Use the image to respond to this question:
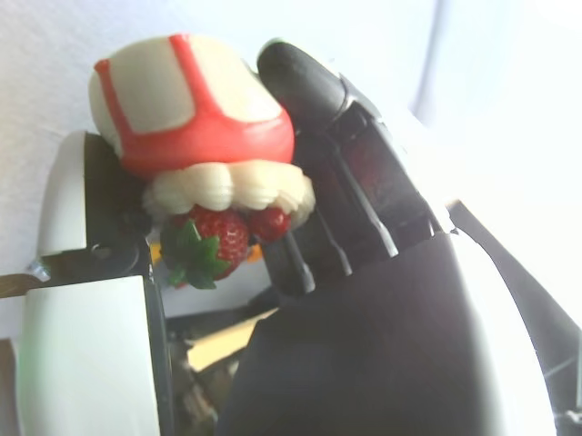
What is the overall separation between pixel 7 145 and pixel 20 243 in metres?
0.108

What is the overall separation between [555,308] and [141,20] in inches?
25.81

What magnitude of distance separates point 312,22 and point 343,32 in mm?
41

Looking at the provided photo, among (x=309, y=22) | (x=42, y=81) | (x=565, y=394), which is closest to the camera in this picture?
(x=42, y=81)

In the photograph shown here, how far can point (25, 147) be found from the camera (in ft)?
0.605

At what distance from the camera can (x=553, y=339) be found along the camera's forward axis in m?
0.504

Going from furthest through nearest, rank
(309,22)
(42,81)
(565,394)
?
(565,394), (309,22), (42,81)

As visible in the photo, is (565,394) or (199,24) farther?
(565,394)

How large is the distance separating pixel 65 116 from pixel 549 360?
2.306ft

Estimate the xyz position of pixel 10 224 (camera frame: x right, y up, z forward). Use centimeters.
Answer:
(-23.0, 0.5, 22.3)

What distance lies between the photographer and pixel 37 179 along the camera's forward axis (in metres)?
0.208

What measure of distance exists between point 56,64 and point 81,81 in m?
0.015

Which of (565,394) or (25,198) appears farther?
(565,394)

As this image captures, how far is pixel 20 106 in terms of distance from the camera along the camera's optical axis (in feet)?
0.538

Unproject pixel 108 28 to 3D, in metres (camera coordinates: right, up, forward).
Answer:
(-0.110, 0.110, 0.159)

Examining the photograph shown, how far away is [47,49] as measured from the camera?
150mm

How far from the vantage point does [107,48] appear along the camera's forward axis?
0.546 ft

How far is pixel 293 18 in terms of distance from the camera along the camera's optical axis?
8.72 inches

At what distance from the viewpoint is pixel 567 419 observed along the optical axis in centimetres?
43.5

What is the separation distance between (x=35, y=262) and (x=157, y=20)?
244mm

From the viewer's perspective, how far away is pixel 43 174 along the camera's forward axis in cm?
20.7

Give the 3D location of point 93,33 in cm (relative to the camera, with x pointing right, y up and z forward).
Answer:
(-11.6, 10.6, 15.6)
